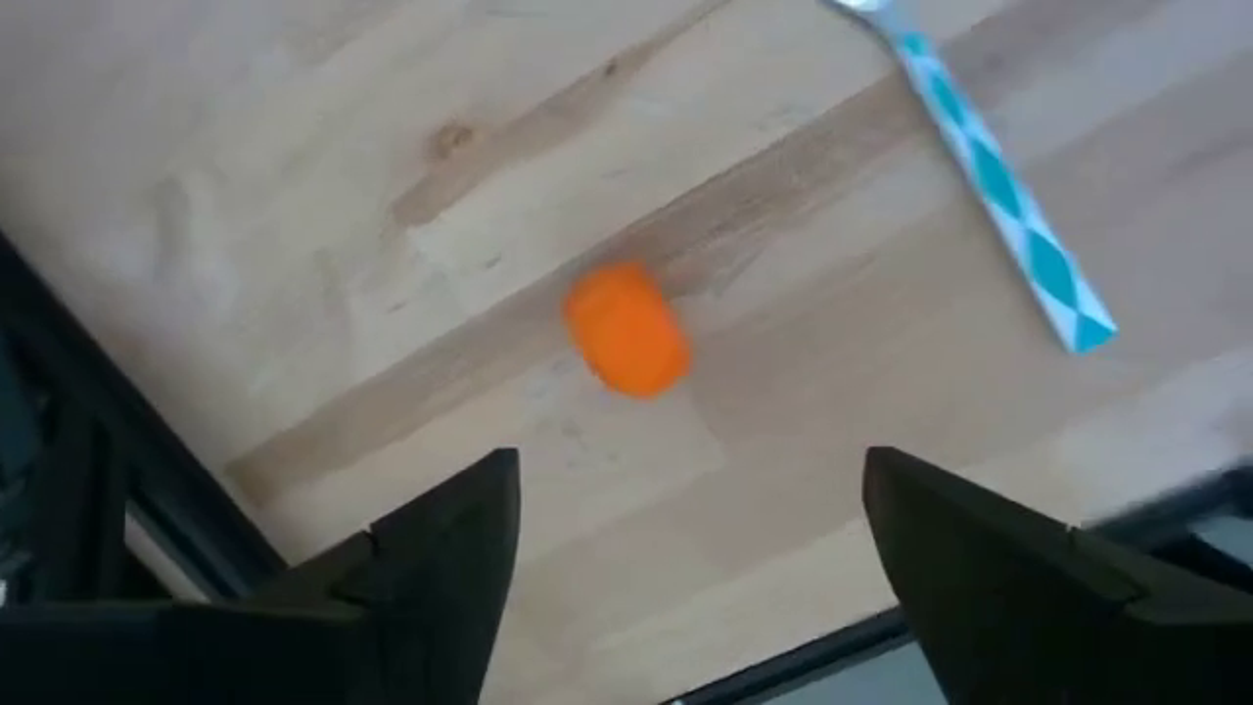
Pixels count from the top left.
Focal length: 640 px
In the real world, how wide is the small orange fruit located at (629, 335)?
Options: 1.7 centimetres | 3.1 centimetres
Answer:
3.1 centimetres
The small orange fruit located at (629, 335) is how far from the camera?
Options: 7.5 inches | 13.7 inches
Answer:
7.5 inches
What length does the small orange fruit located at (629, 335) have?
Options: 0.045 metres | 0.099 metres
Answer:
0.045 metres
